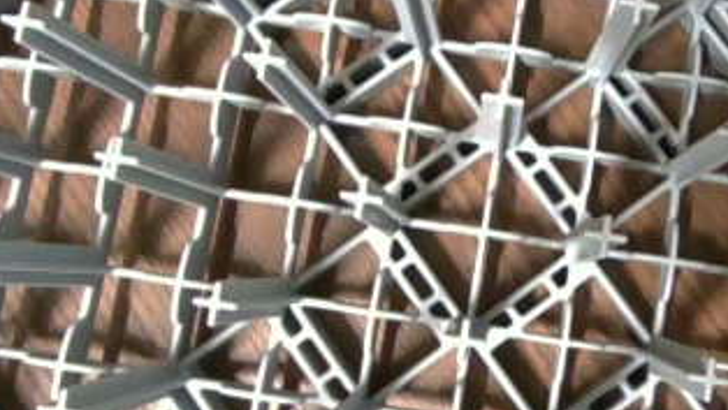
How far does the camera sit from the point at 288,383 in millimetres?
314

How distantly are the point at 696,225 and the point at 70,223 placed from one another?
0.858ft

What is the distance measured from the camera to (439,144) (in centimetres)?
31.3

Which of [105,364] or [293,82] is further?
[105,364]

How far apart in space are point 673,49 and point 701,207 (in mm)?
68

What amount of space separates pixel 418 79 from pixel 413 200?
5.0cm

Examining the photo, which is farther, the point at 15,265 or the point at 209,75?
the point at 209,75

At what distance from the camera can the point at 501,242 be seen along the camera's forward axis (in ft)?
1.00

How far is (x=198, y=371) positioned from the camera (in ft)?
1.04

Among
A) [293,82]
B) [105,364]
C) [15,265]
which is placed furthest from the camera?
[105,364]

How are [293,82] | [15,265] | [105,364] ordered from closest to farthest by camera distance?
[15,265], [293,82], [105,364]

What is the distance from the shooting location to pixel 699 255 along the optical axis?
0.960ft

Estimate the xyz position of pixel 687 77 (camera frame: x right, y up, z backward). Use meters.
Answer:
(0.132, 0.052, -0.289)

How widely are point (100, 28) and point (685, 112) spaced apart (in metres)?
0.25

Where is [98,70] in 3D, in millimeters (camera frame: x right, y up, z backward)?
(-96, 50, -303)

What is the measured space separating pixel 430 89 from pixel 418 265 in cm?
7.4

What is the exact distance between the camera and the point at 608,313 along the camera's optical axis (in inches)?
11.58

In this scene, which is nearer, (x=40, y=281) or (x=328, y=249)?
(x=40, y=281)

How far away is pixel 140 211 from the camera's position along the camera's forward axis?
1.113ft

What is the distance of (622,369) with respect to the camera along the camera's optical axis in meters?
0.29

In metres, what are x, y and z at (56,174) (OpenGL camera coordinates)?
(-0.125, 0.013, -0.345)

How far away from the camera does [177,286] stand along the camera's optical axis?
0.31 meters
